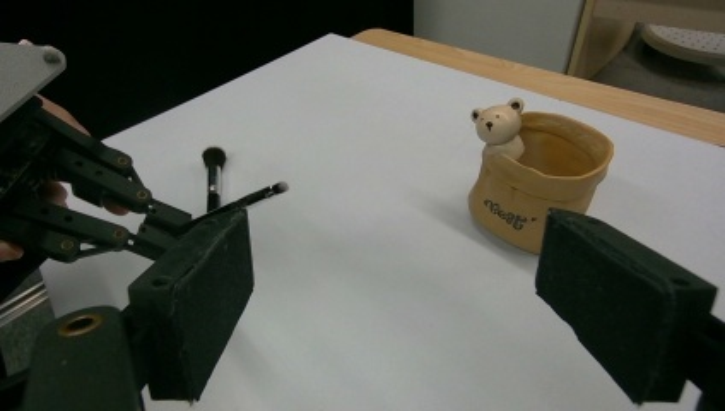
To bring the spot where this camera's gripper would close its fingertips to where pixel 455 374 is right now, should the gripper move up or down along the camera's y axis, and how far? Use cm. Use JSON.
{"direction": "down", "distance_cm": 9.5}

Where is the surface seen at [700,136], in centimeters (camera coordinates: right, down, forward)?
(33.9, -6.9, 36.9)

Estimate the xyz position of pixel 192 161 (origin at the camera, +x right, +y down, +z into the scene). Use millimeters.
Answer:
(-191, -49, 419)

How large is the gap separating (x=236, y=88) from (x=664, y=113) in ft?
1.75

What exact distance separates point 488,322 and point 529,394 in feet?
0.15

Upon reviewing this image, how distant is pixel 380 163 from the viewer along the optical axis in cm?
37.5

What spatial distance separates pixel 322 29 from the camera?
135.5cm

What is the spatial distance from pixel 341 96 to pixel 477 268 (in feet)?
0.99

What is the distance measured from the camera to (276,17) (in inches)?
48.04

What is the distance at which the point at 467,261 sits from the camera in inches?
10.98

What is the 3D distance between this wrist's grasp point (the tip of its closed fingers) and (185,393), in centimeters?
6.7

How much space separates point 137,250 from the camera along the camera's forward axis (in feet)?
0.68

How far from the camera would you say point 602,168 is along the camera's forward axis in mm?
220

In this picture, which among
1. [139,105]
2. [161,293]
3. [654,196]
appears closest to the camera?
[161,293]

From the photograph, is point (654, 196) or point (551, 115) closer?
point (551, 115)

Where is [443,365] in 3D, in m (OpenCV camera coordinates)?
(0.050, 0.098, 0.227)

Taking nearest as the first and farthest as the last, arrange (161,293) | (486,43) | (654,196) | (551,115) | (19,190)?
(161,293)
(19,190)
(551,115)
(654,196)
(486,43)

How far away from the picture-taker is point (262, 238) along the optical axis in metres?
0.32

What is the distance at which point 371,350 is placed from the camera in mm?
240

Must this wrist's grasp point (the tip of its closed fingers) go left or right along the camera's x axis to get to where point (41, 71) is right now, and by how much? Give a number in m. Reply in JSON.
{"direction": "left", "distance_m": 0.135}

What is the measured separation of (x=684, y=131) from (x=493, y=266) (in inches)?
11.20

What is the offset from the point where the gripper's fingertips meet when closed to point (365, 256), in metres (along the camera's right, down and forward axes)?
(-0.006, 0.034, 0.183)

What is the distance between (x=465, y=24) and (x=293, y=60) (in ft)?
4.01

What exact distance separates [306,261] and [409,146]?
168 mm

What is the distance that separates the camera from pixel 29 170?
0.594ft

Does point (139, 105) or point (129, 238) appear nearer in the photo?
point (129, 238)

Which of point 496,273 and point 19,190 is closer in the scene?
point 19,190
